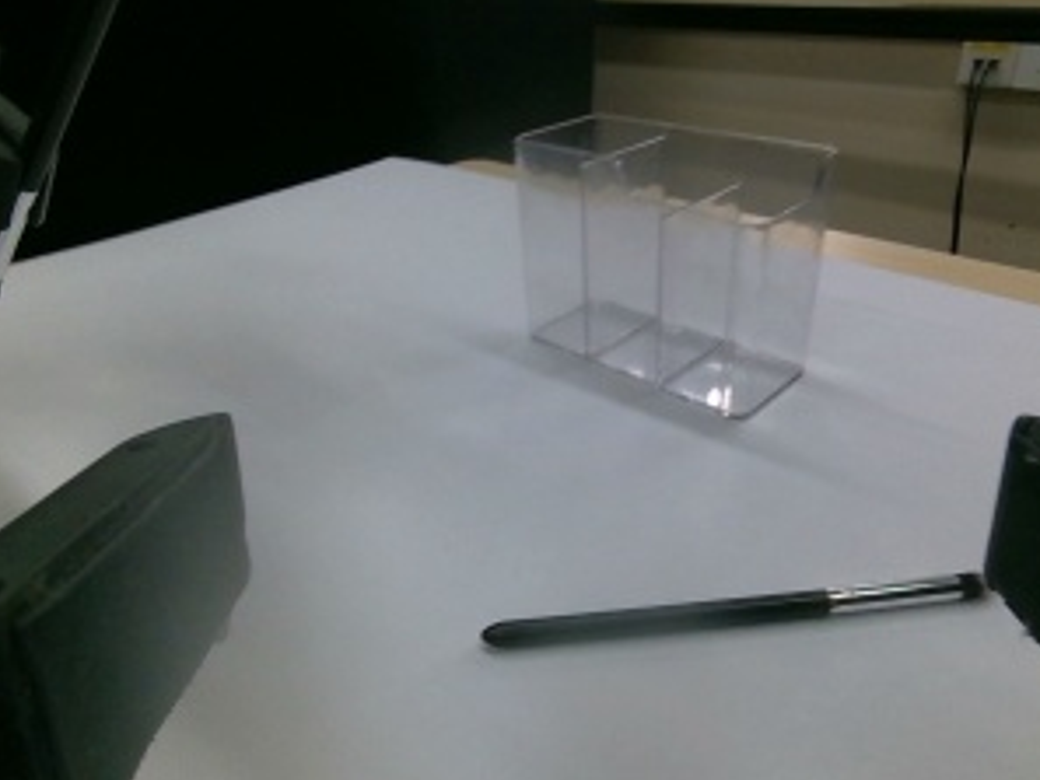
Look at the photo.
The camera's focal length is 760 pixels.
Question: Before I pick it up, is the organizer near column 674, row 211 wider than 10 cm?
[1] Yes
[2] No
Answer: 1

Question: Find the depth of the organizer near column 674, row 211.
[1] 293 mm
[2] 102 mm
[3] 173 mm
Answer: 1

